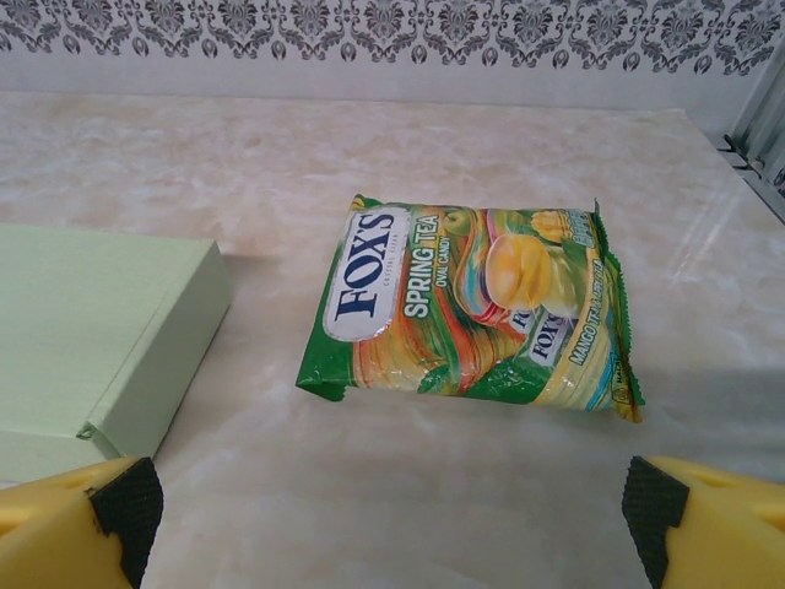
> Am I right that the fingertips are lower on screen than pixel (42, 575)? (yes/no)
No.
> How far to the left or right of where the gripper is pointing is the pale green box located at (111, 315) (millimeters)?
Estimate: 112mm left.
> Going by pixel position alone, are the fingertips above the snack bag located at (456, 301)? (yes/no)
No.
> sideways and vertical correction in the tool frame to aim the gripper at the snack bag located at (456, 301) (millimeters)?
You'd move 29mm right and 24mm down.
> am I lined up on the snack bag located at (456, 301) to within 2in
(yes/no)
yes
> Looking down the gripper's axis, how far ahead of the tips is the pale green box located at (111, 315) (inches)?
Still 4.0in.
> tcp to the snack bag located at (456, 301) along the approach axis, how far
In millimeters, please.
It's 129mm.
